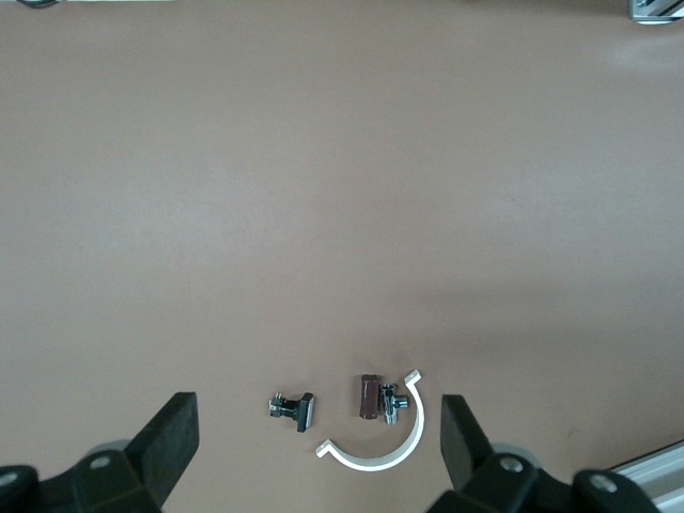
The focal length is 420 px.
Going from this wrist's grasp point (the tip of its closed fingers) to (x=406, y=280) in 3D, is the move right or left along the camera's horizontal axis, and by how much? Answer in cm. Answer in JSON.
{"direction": "right", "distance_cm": 10.5}

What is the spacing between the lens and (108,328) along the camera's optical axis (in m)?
0.631

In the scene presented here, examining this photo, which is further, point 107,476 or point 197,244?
point 197,244

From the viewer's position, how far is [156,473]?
0.393ft

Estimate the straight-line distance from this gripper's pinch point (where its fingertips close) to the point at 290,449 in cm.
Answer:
53.9

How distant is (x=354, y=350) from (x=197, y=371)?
0.245 metres

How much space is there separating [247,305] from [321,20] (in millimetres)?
446

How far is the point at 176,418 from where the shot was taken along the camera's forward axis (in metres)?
0.133

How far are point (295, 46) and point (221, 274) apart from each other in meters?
0.363

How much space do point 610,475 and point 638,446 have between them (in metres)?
0.738

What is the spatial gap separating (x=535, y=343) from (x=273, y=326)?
16.26 inches

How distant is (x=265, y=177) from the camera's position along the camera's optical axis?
62.9cm

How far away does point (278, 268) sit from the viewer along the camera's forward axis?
2.083ft

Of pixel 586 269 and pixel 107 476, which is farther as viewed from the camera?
pixel 586 269

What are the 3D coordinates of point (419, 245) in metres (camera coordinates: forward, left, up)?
(0.640, -0.114, 0.024)

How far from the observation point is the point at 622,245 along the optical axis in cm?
64.9

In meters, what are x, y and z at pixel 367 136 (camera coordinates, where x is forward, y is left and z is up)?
(0.631, -0.033, 0.190)

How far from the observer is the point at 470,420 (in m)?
0.128

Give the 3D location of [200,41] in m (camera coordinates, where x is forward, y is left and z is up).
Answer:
(0.619, 0.218, 0.331)

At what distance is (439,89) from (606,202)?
0.316 meters

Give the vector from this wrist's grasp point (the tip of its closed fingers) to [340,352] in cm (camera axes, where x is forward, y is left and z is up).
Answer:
(47.8, -0.3, -7.9)

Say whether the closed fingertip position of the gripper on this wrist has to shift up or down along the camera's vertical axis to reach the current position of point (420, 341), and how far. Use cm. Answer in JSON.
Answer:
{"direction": "down", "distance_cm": 6.3}

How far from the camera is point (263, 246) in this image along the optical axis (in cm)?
63.3

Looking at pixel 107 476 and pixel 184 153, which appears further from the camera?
pixel 184 153

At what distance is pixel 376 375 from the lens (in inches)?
25.28
